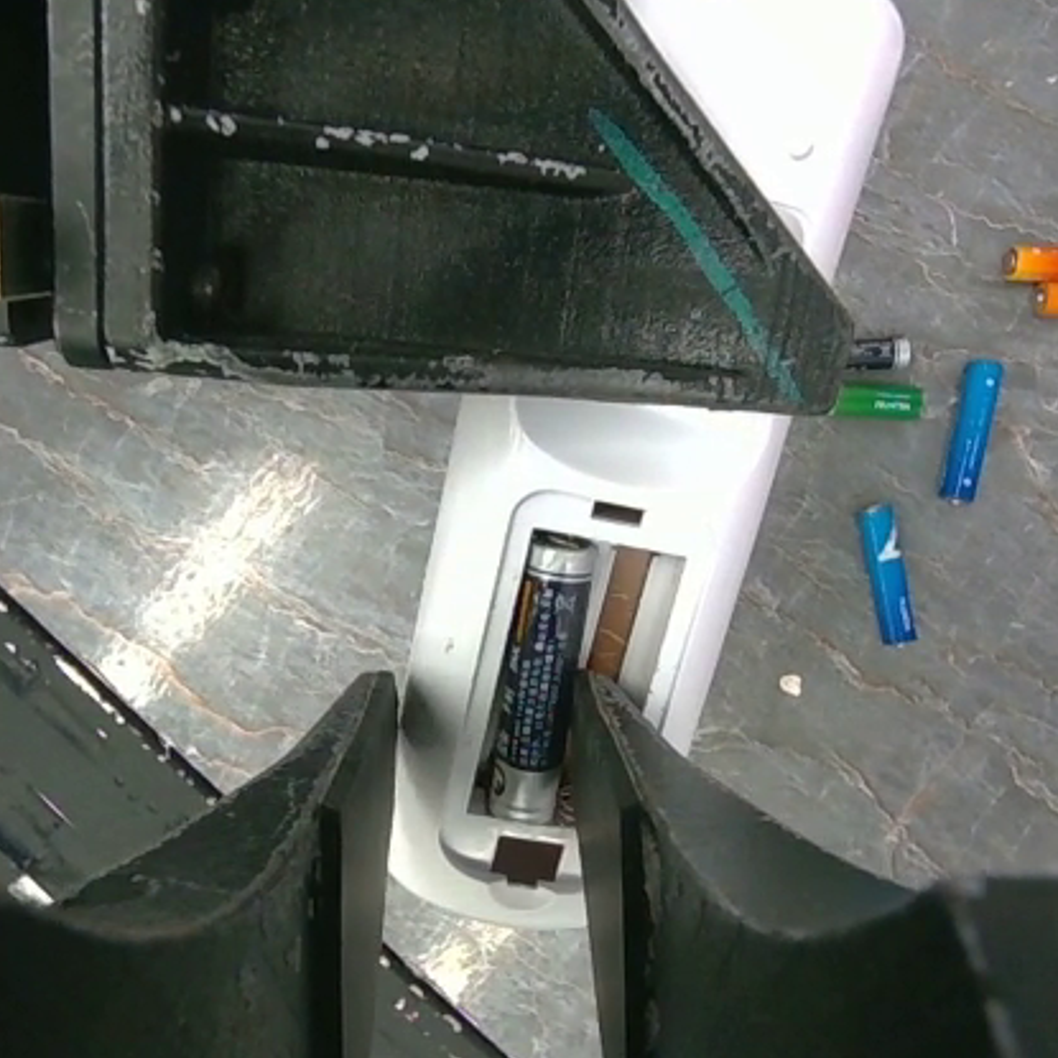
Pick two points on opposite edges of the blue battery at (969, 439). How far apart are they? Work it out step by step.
True size ~ 4.4 cm
Edge pixels: (956, 503), (987, 361)
Size in the image = sqrt((987 - 956)**2 + (503 - 361)**2) = 145 px
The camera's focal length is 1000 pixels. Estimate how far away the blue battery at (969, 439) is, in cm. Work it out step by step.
Distance from the camera = focal length * true size / size in the image = 1000 * 4.4 / 145 = 30.3 cm
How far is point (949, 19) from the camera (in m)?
0.306
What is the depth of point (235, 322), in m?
0.108
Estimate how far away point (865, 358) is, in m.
0.300
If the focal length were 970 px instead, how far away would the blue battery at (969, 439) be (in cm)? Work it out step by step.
Distance from the camera = focal length * true size / size in the image = 970 * 4.4 / 145 = 29.4 cm
